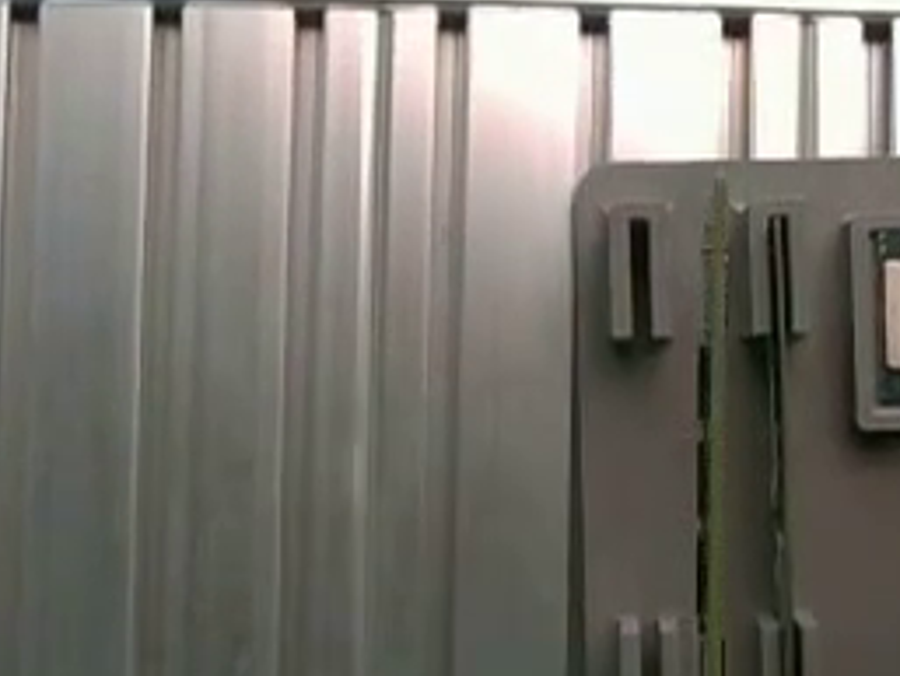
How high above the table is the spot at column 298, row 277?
0.0 in.
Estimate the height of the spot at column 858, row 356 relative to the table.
0.7 in.
